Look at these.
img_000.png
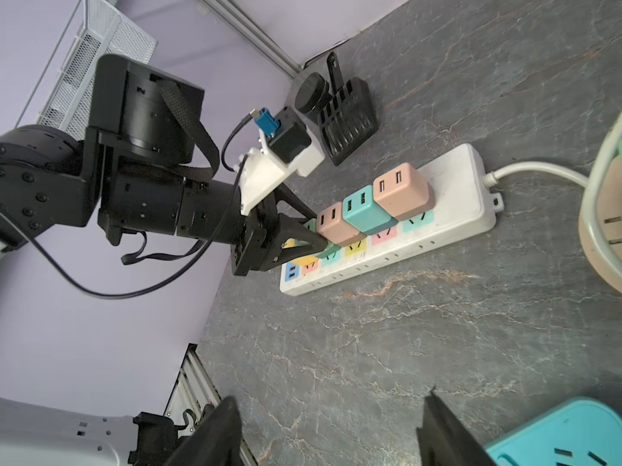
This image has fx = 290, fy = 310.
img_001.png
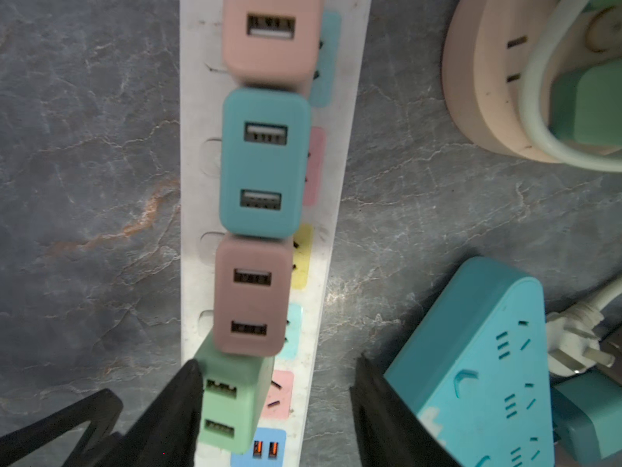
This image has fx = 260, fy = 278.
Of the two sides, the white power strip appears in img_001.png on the left.
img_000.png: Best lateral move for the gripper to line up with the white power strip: right.
